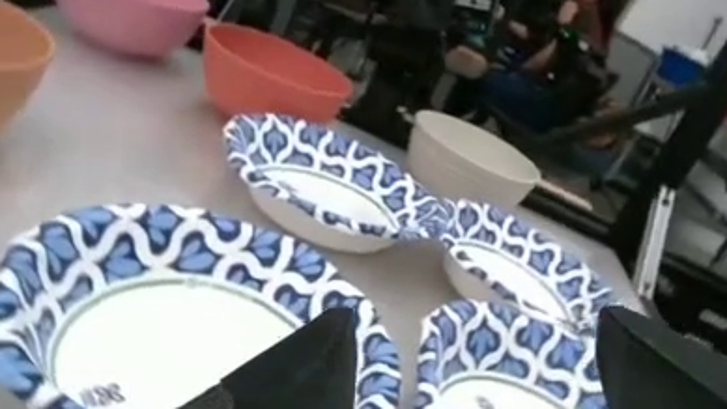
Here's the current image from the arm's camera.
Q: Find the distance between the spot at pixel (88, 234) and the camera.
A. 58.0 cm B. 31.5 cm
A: B
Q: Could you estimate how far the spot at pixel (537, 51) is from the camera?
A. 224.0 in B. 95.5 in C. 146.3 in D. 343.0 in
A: B
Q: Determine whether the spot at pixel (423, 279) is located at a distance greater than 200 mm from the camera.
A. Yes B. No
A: A
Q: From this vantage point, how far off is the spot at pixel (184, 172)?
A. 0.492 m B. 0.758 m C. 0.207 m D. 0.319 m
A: A
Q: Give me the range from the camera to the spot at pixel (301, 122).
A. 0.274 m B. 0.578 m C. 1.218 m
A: B
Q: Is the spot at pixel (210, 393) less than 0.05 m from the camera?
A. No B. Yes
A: A
